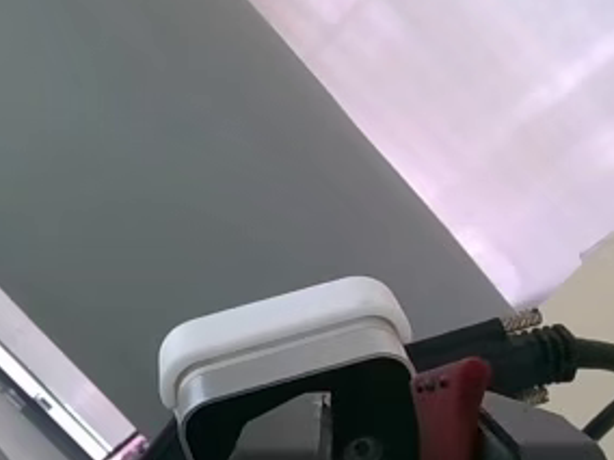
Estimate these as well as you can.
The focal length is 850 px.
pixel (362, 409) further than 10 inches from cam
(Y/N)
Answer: N
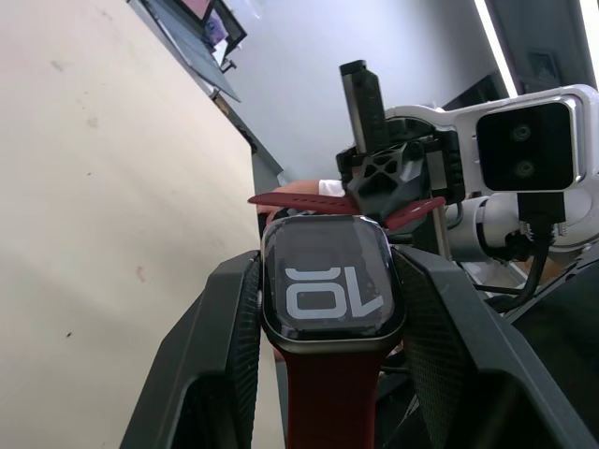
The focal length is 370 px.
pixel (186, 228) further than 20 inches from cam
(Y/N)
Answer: N
